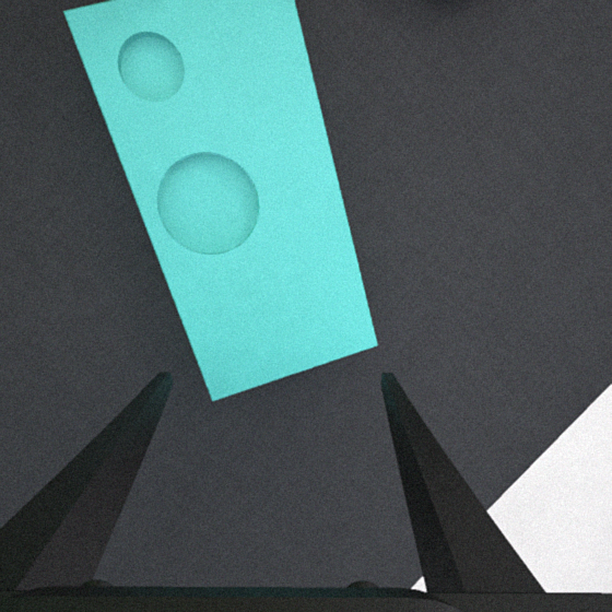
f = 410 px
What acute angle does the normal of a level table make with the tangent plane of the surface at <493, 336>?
90 degrees.

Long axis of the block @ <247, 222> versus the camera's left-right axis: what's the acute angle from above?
74 degrees.

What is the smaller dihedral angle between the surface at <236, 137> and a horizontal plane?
0 degrees.

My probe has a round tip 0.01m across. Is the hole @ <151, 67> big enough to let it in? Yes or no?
Yes.

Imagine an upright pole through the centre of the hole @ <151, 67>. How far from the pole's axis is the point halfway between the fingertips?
0.10m.

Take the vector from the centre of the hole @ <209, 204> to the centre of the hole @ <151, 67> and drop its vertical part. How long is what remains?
0.04m.

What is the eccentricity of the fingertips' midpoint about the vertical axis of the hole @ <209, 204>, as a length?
0.06m.

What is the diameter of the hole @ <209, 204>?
0.03m.

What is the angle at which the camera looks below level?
73 degrees.

